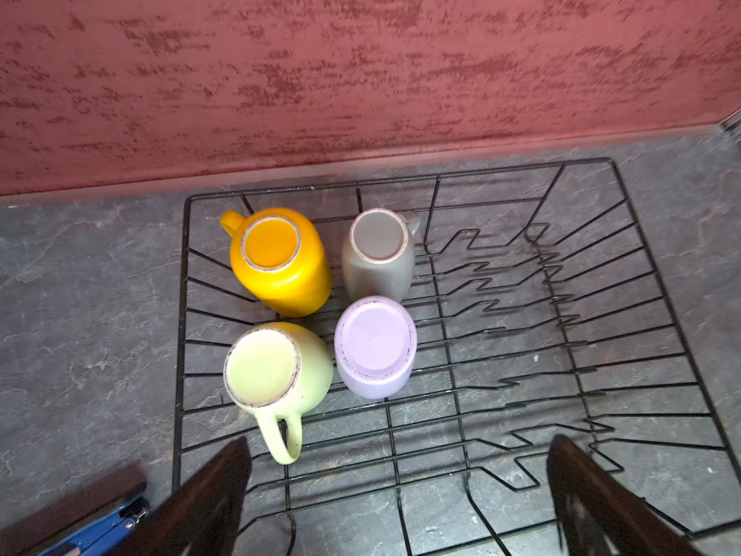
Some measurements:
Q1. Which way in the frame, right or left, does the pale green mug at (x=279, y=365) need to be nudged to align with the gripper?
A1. right

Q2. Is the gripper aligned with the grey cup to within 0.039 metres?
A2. yes

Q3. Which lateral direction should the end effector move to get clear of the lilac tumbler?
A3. right

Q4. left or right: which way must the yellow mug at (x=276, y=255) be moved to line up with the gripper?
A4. right

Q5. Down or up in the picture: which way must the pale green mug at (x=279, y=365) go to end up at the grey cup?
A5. up

